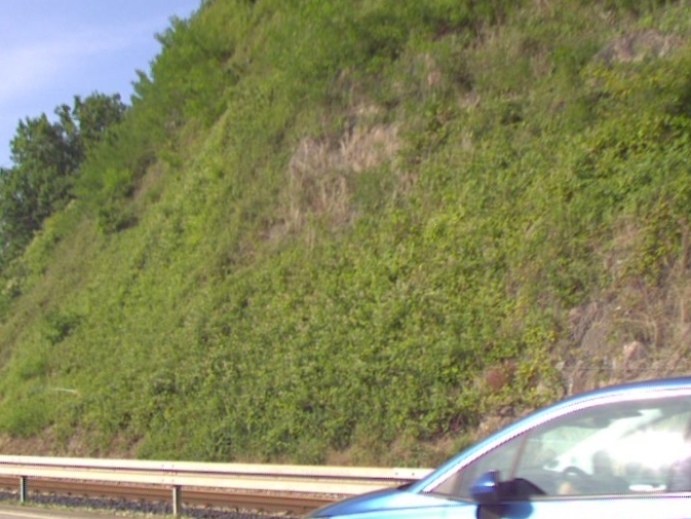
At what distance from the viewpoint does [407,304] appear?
20.8 metres

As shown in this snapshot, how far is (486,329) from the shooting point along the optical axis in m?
19.4

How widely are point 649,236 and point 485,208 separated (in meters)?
4.39

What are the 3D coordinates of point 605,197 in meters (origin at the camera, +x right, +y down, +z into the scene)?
(4.57, -1.02, 19.24)

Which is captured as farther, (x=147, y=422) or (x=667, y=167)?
(x=147, y=422)

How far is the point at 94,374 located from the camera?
3180 centimetres

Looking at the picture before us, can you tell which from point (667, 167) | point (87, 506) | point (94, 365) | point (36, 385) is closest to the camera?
point (87, 506)

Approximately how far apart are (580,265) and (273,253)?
1153 centimetres

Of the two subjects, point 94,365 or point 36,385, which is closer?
point 94,365

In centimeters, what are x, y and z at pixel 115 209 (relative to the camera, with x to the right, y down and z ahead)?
(-1117, -240, 4915)

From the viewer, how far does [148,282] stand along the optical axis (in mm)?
36228

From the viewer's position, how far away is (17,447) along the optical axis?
2937 centimetres

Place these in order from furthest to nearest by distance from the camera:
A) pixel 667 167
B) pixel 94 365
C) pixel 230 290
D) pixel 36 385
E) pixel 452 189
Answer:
1. pixel 36 385
2. pixel 94 365
3. pixel 230 290
4. pixel 452 189
5. pixel 667 167

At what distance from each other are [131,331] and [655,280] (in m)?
19.6

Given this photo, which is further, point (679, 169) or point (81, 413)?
point (81, 413)

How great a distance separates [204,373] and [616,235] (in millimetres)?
10025

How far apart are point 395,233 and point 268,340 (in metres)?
3.70

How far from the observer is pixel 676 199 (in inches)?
687

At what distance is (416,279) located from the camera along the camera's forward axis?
2168cm

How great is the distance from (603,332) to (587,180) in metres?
3.93

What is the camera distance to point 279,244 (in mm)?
28646

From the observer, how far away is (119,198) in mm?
48599

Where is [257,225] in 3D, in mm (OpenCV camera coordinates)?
(-2547, -912, 29189)
